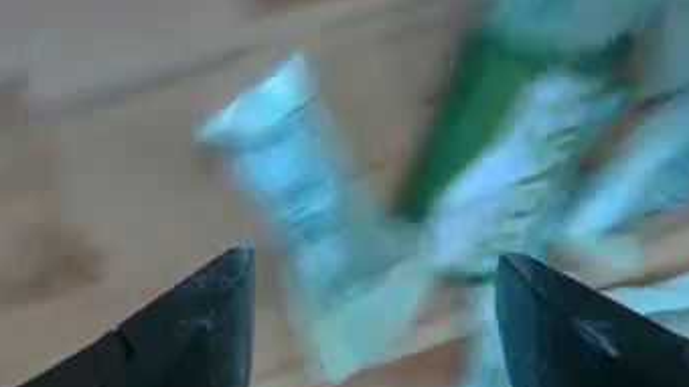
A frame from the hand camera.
Query: Find the depth of the point at 230,258. I need it in m. Format: JSON
Result: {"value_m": 0.107}
Query: The point at 21,337 closer than the point at 408,357? Format: JSON
Result: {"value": true}
Query: How far into the scene is the point at 94,177, counting from the camera in m? Format: JSON
Result: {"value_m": 0.118}
Query: How far back from the lens is the point at 357,221 in m? Format: JSON
Result: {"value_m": 0.136}
